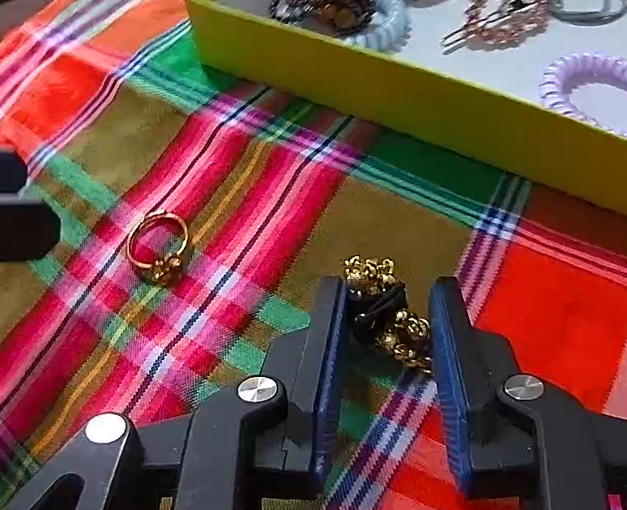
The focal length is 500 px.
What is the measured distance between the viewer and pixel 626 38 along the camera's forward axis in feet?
0.567

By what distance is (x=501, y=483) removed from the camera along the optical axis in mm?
69

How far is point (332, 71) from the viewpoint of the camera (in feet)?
0.501

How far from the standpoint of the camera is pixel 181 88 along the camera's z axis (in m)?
0.185

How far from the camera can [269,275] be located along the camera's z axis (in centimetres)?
14.2

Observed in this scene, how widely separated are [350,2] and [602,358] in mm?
159

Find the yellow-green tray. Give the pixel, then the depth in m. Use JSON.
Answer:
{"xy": [388, 103], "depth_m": 0.151}

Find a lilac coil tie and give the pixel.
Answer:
[611, 98]

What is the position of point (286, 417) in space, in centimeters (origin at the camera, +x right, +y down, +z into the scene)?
(-0.5, 2.8, 8.3)

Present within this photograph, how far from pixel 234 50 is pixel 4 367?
0.453 ft

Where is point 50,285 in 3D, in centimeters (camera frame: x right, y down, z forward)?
(-8.7, 1.3, 14.8)

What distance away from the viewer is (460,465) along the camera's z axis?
7.4 cm

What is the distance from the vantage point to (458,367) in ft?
0.288

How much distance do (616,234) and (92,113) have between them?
0.647ft

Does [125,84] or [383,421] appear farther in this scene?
[125,84]

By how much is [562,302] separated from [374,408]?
5.8 cm

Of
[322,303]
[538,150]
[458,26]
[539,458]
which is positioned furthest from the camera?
[458,26]

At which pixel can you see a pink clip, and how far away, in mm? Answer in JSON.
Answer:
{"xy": [501, 13], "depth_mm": 178}

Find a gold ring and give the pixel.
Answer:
(158,243)

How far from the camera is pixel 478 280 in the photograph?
0.131 m

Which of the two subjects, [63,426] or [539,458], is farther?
[63,426]
